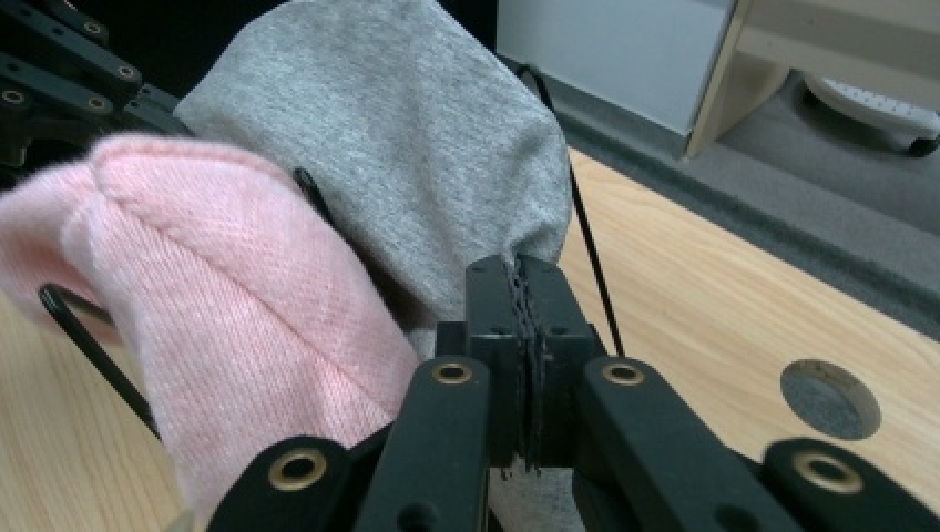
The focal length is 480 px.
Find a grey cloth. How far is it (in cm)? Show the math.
Pixel: (353, 87)
Edge pixels: (333, 212), (488, 54)
Span in pixels = √((488 − 333)² + (212 − 54)²) = 221 px
Actual span ≈ 6.5 cm
Distance = focal length × actual span / span in pixels = 480 × 6.5 / 221 = 14.1 cm
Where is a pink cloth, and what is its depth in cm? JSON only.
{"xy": [178, 231], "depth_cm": 10.1}
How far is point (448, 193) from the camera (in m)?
0.130
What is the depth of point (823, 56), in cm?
103.2
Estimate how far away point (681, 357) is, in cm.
29.1
